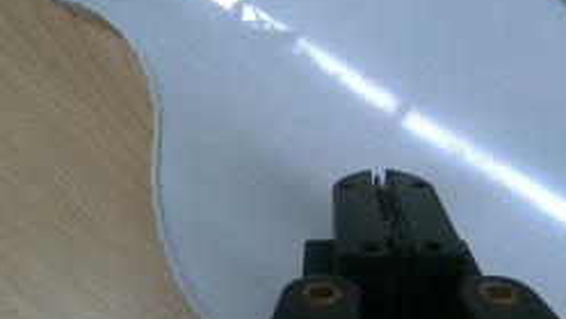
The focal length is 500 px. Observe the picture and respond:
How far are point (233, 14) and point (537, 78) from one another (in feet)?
0.362

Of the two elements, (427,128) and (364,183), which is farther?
(427,128)

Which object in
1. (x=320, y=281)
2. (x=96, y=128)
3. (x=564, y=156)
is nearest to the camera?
(x=320, y=281)

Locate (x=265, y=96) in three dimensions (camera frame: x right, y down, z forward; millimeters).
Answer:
(-6, -23, 183)

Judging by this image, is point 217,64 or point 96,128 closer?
point 217,64

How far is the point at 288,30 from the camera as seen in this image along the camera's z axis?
18.4cm

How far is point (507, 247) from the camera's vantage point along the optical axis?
0.524 ft

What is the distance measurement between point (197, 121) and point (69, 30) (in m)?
0.072

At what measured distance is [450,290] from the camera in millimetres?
77

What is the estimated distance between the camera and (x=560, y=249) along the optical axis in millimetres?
156

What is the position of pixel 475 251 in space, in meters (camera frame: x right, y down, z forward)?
(0.066, 0.031, 0.162)

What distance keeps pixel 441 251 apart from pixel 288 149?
4.19 inches

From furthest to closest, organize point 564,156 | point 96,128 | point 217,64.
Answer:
point 96,128
point 217,64
point 564,156

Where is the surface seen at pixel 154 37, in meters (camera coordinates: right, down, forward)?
(-0.047, -0.045, 0.193)

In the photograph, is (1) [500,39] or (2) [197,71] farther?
(2) [197,71]

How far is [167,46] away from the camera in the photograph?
192 mm

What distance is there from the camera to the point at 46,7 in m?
0.217

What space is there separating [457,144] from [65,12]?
0.166 metres

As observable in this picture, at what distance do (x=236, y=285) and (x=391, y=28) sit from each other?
10.7 centimetres

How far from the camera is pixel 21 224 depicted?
0.212 meters

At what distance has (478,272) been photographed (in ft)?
0.271

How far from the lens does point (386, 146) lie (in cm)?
17.3
